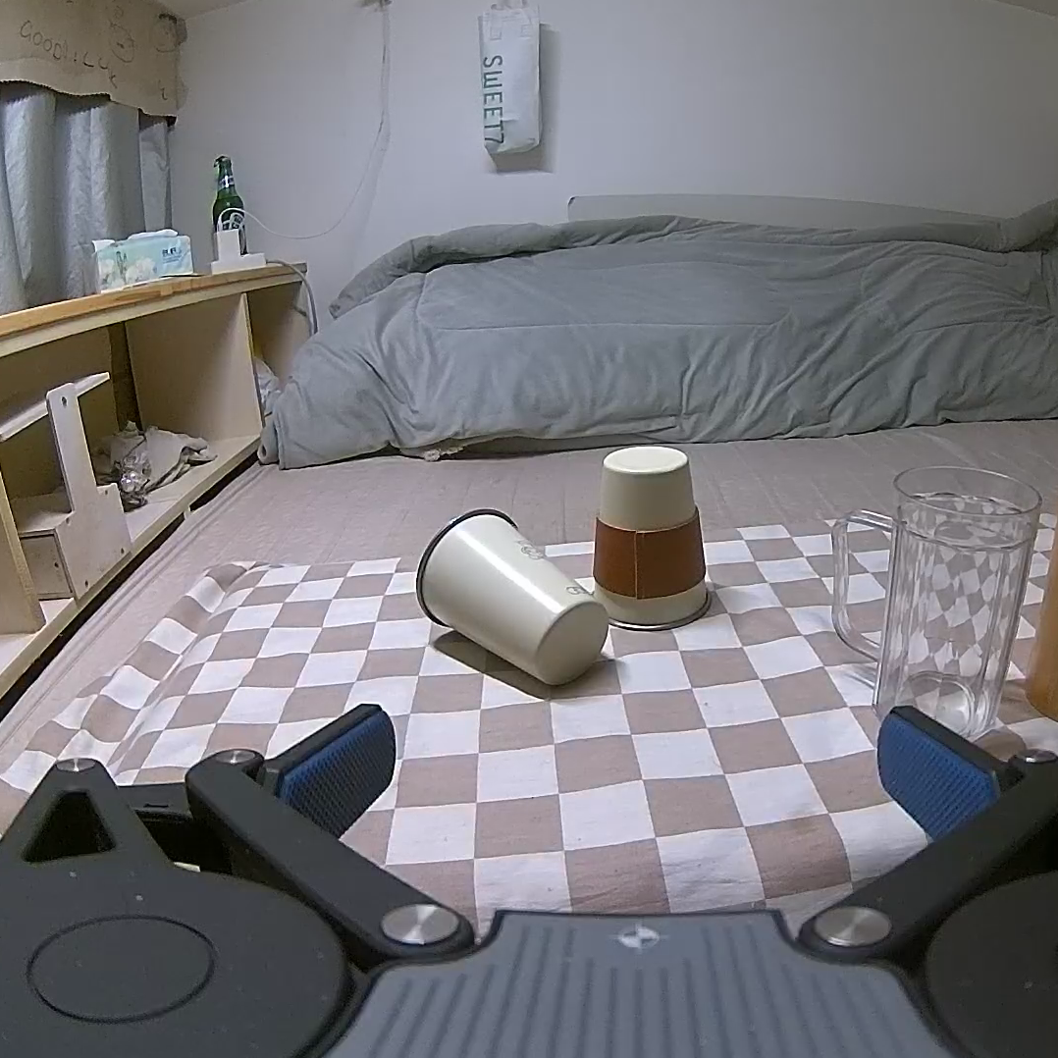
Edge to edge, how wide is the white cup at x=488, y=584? The white cup at x=488, y=584: about 0.064 m.
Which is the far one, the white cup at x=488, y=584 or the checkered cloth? The white cup lies farther out.
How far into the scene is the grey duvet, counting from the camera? The camera is 1.169 m from the grey duvet.
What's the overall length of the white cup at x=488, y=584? I make the white cup at x=488, y=584 about 0.123 m.
